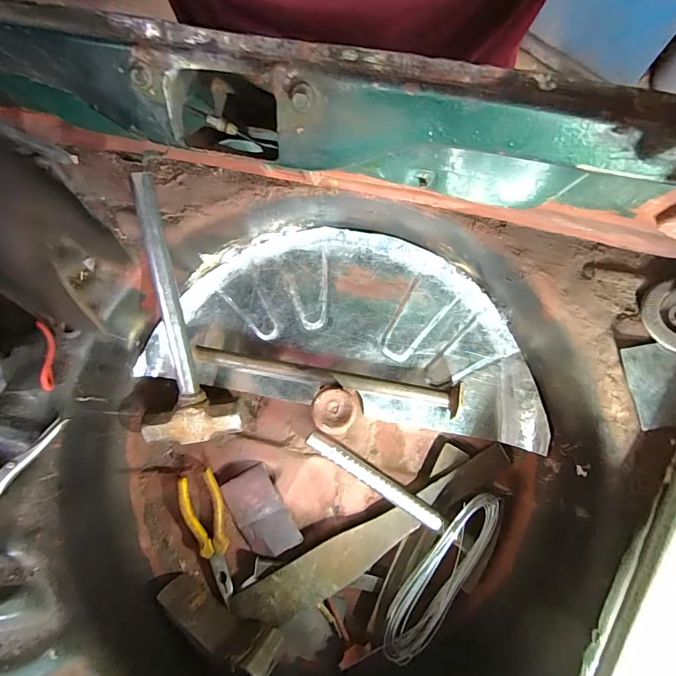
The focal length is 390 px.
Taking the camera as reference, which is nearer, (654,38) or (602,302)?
(602,302)

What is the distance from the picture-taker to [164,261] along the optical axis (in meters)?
0.46

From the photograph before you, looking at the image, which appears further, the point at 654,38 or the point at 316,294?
the point at 654,38

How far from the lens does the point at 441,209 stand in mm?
476

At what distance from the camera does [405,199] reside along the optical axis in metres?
0.48

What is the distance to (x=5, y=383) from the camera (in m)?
0.41

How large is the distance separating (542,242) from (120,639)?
64.5 cm

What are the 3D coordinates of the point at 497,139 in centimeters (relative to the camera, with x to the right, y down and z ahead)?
(9.9, -12.3, 23.9)

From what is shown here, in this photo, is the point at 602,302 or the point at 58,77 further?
the point at 602,302

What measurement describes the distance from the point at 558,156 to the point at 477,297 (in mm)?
323

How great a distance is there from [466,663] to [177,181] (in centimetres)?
67.1

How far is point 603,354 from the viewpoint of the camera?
431 millimetres

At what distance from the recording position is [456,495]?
519 millimetres

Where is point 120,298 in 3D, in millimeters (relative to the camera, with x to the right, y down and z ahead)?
(-271, -49, 480)

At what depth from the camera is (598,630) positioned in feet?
1.19

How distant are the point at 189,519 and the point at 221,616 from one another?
12.2 centimetres

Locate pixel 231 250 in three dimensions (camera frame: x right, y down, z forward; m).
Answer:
(-0.157, -0.128, 0.566)

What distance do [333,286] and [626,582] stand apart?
0.47 metres

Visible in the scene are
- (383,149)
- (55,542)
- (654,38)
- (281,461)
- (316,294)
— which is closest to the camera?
(383,149)

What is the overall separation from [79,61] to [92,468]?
16.65 inches

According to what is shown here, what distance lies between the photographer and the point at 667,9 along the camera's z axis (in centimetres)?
119.7

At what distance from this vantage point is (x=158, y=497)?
528mm

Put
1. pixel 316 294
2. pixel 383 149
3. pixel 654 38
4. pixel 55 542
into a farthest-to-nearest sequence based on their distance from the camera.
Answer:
pixel 654 38 → pixel 316 294 → pixel 55 542 → pixel 383 149
